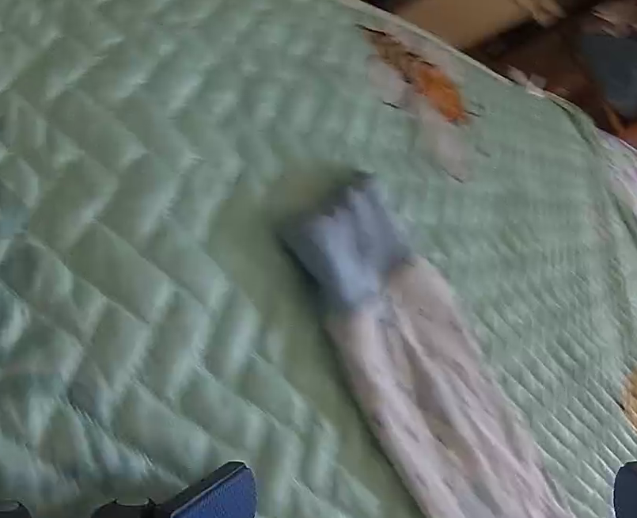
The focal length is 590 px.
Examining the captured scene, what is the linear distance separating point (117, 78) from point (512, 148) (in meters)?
0.34

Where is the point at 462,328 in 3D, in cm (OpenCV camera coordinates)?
(7.1, 3.4, 28.5)

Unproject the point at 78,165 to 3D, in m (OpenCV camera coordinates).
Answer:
(-0.069, -0.027, 0.158)

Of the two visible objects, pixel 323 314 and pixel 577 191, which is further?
pixel 577 191

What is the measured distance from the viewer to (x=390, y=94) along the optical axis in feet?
1.06

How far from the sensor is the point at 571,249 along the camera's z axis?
45.8 cm

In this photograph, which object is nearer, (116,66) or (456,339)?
(116,66)

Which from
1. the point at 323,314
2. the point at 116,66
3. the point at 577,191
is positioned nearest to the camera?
the point at 116,66

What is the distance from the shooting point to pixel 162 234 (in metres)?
0.17

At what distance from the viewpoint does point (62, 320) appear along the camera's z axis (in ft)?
0.46

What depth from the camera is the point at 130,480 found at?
0.14 m

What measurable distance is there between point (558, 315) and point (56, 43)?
13.84 inches

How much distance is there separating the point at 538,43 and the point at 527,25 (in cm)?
7.9

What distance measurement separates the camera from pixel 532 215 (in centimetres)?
42.0

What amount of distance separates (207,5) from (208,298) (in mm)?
129

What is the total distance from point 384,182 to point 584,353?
0.23 meters

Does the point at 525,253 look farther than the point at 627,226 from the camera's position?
No

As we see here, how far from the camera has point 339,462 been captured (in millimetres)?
192

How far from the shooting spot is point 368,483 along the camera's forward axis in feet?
0.65

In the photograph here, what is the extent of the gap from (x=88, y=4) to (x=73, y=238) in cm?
9.0

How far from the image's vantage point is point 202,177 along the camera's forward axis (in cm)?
19.3

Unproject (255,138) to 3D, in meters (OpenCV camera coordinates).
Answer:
(-0.024, -0.045, 0.220)

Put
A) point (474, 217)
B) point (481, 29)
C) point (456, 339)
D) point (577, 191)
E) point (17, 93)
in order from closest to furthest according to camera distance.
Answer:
point (17, 93)
point (456, 339)
point (474, 217)
point (577, 191)
point (481, 29)
